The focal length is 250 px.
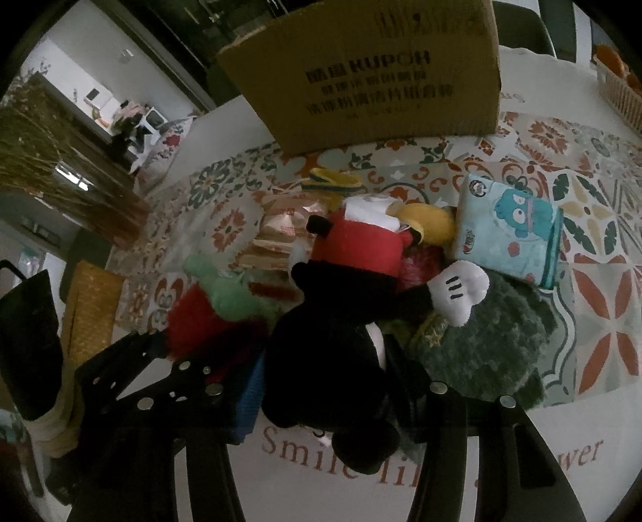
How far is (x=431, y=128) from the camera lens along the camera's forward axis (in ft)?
0.613

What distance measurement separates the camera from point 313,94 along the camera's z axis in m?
0.174

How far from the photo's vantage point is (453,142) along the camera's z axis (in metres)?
0.188

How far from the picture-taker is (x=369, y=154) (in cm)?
22.0

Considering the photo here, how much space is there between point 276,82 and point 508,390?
0.273 meters

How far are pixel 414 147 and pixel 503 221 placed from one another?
13.3cm

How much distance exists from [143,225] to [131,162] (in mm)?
1669

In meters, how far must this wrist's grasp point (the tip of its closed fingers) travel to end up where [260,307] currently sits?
0.045

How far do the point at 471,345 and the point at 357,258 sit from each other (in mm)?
74

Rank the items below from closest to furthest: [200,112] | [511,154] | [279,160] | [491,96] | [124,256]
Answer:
[491,96]
[511,154]
[279,160]
[124,256]
[200,112]

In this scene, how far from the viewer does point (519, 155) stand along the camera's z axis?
0.508 ft

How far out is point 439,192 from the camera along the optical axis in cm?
17.6

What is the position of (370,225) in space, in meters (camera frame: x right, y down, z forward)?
(0.019, -0.021, 0.098)

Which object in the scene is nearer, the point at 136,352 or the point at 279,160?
the point at 136,352

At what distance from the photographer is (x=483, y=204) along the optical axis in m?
0.110

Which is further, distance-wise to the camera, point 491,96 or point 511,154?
point 511,154

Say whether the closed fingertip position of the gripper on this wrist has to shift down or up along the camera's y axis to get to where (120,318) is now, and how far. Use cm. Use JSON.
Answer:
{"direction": "down", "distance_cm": 3.7}

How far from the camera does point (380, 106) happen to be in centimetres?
17.7

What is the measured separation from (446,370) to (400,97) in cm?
20.6

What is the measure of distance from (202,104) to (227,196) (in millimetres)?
1577

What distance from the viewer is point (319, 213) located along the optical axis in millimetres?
194

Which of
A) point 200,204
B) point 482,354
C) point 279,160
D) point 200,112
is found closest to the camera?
point 482,354

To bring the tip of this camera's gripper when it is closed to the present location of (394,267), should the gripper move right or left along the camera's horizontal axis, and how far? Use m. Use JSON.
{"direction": "right", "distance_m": 0.028}

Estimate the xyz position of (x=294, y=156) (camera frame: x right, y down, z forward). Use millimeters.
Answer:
(-35, -140, 263)

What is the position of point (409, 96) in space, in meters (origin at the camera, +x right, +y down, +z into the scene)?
(0.071, -0.151, 0.159)

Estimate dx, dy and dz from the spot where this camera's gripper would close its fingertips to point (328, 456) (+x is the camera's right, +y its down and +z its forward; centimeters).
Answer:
(0.2, 8.7, 0.9)

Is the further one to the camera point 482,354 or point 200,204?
point 200,204
